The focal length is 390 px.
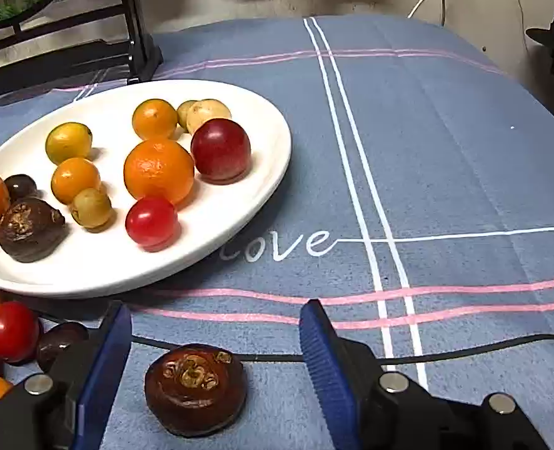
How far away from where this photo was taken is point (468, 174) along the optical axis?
0.794 feet

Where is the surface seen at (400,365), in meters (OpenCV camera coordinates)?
(0.056, 0.061, 0.156)

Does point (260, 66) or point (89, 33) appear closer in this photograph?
point (260, 66)

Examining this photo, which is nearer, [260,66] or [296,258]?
[296,258]

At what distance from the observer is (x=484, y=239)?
0.199m

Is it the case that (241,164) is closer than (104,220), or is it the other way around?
(104,220)

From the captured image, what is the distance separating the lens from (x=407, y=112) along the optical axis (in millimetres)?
306

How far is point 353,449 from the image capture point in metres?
0.070

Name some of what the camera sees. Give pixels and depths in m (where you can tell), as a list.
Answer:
- thin black cable (505, 343)
- white plate (256, 203): 0.199 m
- brown fruit (196, 387): 0.140 m

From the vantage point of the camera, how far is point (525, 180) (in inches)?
9.10

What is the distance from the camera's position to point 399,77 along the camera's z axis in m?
0.355

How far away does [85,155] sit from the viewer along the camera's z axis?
0.932 feet

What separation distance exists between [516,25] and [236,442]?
1313mm

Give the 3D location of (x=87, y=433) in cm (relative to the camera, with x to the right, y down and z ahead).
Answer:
(-3.8, 4.5, 6.6)

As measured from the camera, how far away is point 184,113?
303 mm

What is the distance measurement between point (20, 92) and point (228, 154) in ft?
1.500

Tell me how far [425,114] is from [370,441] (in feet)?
0.957

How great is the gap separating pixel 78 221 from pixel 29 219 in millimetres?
33
